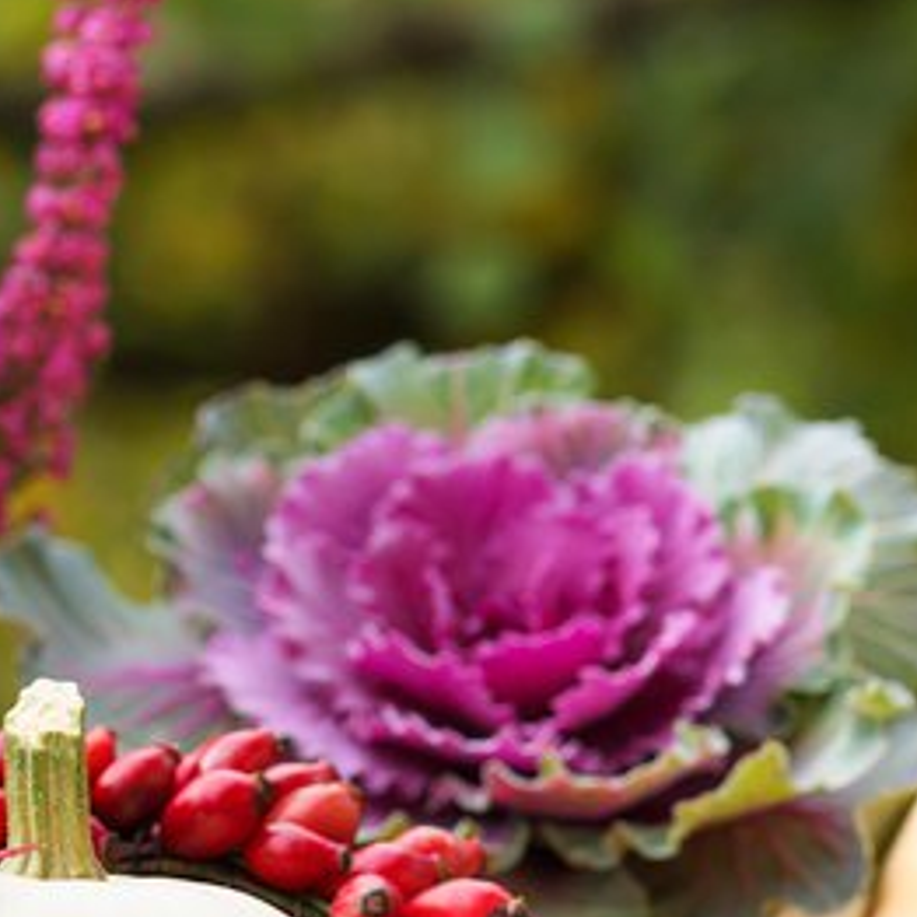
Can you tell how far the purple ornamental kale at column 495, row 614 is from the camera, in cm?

118.8 centimeters

